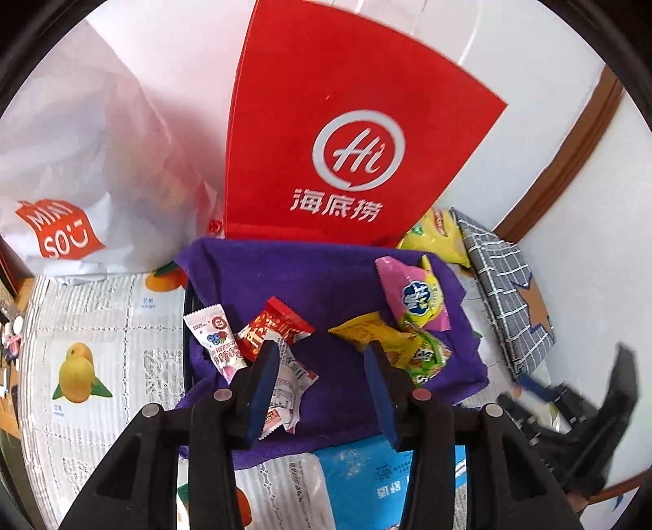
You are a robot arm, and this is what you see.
Which lies at a shorter distance from the camera: the pink-yellow packet located at <416, 296> or the yellow bag located at <439, 236>?
pink-yellow packet
Which lies at a shorter distance from the camera: point <353, 321> or the white packet located at <214, 338>?
white packet located at <214, 338>
Which lies at a shorter distance from the camera: the purple cloth located at <326, 281> or the red paper bag located at <346, 134>?
red paper bag
